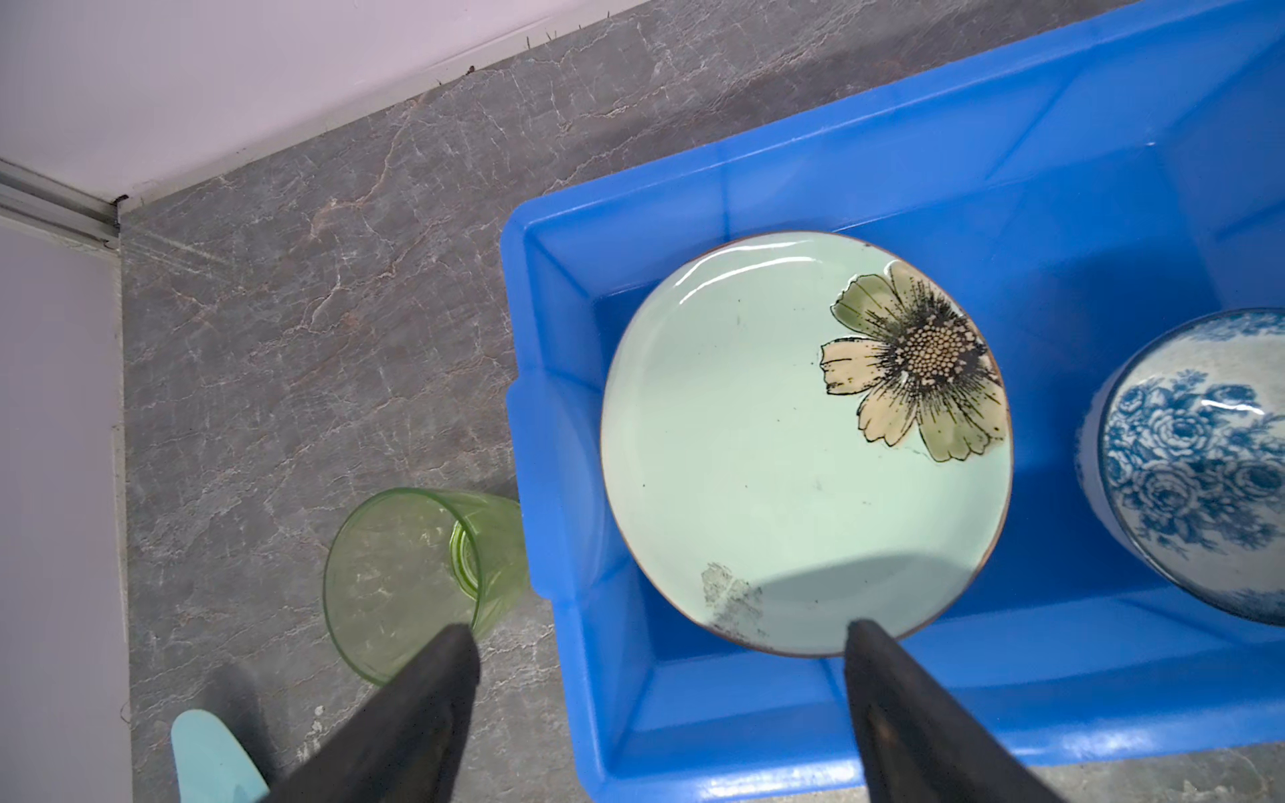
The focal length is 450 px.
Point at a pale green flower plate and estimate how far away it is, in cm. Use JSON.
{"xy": [810, 430], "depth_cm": 23.9}
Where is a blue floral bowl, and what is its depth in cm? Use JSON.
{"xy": [1184, 425], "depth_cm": 22.1}
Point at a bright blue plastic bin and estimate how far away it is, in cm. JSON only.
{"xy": [1068, 171], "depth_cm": 25.7}
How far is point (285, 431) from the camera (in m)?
0.34
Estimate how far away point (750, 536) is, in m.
0.24
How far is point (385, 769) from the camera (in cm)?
6.6
